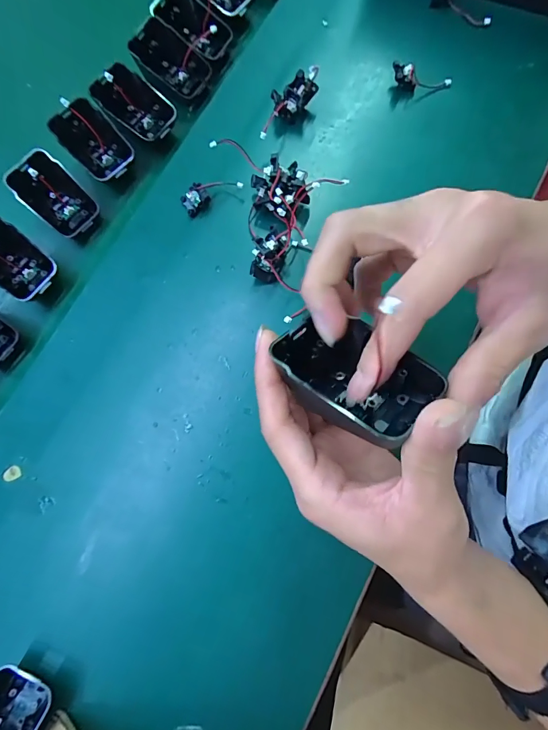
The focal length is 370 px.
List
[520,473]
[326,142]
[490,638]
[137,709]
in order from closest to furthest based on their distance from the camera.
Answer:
[490,638]
[137,709]
[520,473]
[326,142]

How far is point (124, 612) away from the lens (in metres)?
0.253

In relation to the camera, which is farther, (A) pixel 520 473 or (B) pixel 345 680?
(A) pixel 520 473

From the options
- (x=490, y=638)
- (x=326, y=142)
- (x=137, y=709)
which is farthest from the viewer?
(x=326, y=142)

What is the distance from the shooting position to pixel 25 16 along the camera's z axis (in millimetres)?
904

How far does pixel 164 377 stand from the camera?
0.953 ft

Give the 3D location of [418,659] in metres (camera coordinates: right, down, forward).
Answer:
(0.107, 0.218, 0.276)

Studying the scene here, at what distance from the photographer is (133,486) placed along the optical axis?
0.272 meters

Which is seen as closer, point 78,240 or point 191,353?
point 191,353

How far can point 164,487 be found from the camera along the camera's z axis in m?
0.270

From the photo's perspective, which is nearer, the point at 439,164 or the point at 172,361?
the point at 172,361

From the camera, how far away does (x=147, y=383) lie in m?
0.291

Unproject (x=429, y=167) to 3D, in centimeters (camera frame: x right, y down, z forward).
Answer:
(13.9, -17.7, 33.5)

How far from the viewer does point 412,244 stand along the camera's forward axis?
15.8 centimetres

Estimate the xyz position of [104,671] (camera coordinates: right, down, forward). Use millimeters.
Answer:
(-110, 200, 243)

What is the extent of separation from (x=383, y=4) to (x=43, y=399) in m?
0.489

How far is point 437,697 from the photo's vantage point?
261mm

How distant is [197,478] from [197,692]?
13.4cm

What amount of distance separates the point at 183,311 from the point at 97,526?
0.564 ft

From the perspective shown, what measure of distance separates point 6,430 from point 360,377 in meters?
0.283

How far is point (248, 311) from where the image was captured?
0.300 meters

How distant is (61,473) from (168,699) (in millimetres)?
167

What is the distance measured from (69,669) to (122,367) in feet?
0.672
